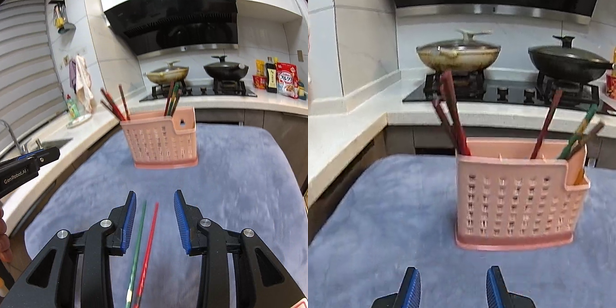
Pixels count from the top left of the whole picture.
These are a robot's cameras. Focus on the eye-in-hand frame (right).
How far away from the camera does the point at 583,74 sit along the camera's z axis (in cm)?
89.6

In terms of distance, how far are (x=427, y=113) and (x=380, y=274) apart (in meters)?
0.554

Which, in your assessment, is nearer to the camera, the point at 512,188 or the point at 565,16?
the point at 512,188

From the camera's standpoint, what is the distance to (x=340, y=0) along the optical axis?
0.720m

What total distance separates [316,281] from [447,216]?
235 millimetres

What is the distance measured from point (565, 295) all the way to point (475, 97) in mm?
754

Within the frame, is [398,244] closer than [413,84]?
Yes

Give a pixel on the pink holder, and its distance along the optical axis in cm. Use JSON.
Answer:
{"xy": [519, 202], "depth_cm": 34.7}

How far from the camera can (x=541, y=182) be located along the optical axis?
335 millimetres

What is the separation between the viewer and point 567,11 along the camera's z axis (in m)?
1.075

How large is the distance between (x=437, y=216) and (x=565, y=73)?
2.431 ft

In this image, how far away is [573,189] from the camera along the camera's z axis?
347 millimetres

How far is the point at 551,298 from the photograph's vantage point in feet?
0.989

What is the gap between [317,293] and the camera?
29.1cm

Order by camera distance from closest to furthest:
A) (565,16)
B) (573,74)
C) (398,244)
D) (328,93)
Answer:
(398,244)
(328,93)
(573,74)
(565,16)

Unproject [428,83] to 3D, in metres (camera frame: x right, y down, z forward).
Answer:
(-0.123, -0.266, 1.013)

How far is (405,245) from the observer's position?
0.383 meters

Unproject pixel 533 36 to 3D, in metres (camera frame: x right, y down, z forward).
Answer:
(0.336, -0.571, 1.216)
